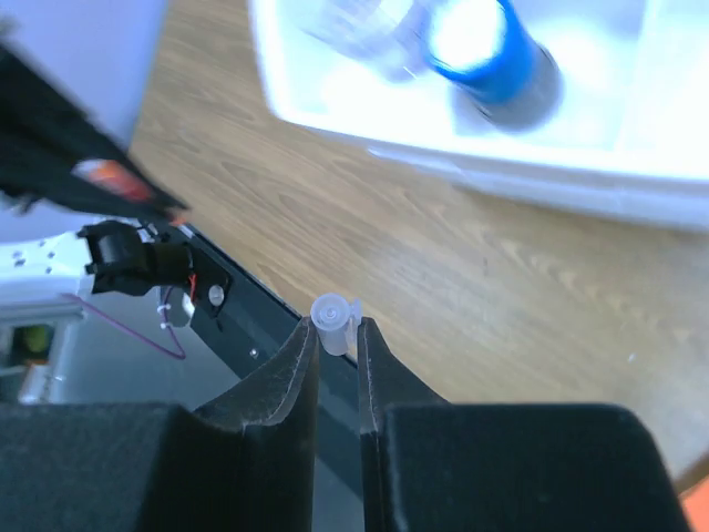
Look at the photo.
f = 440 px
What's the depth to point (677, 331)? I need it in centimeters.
Around 31.8 cm

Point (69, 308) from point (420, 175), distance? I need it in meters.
Around 0.739 m

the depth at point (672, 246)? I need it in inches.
Around 12.5 in

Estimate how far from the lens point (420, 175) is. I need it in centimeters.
Around 43.2 cm

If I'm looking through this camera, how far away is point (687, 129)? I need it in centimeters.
Around 14.4 cm

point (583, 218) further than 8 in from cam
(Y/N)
Y

